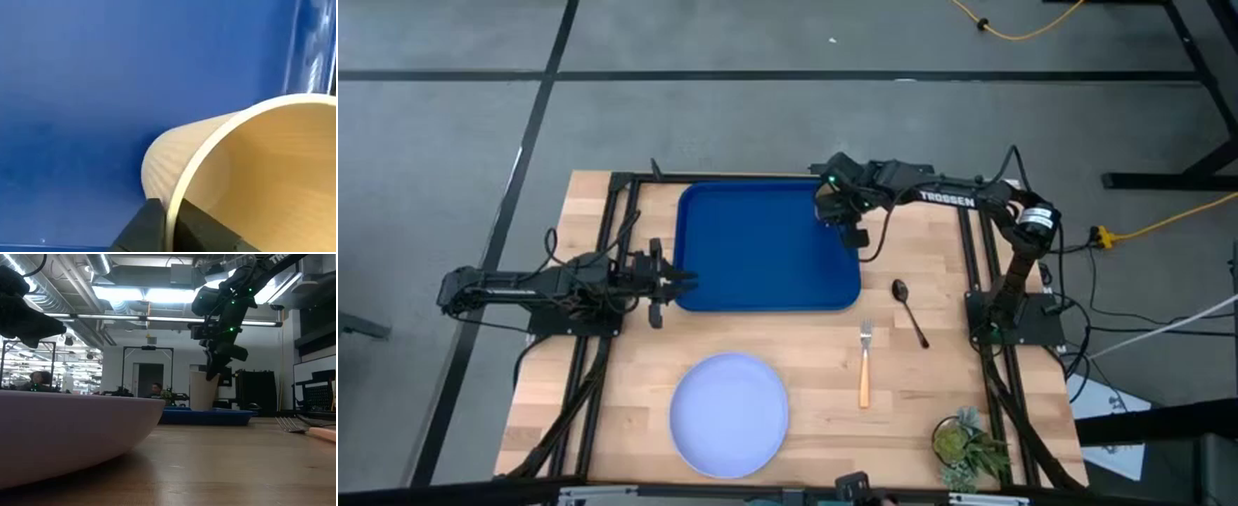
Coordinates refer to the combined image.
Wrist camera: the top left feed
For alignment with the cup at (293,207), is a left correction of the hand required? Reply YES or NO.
NO
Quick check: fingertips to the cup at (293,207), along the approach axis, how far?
2.7 cm
